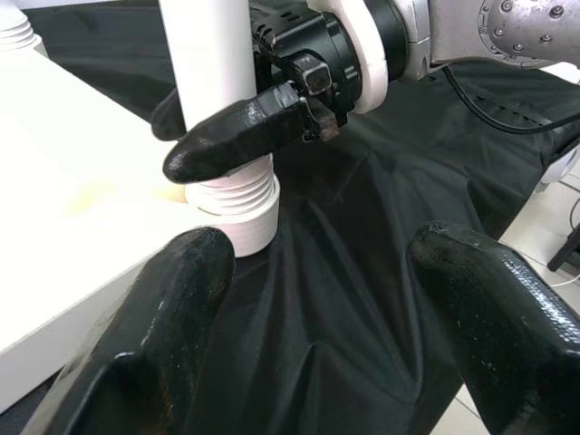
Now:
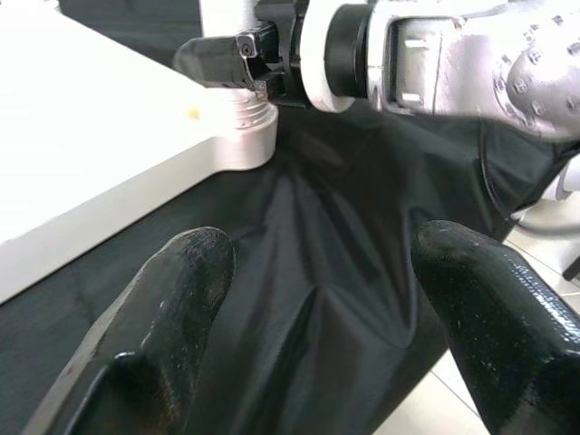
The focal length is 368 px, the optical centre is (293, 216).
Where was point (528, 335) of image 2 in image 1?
on the gripper
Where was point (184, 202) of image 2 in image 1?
hidden
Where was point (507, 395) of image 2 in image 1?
on the gripper
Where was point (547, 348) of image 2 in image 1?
on the gripper
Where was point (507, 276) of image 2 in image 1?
on the gripper
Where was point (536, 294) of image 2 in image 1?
on the gripper
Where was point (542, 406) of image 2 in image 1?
on the gripper
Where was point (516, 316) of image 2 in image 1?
on the gripper
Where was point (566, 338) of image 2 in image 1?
on the gripper
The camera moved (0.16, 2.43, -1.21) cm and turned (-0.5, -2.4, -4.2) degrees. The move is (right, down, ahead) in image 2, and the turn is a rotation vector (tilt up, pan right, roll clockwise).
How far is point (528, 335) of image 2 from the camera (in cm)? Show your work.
Match in image 1: it moves with the camera, so can't triangulate
Depth ≈ 5.8 cm
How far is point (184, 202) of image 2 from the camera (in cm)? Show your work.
Match in image 1: hidden, so can't triangulate
Depth ≈ 22.9 cm
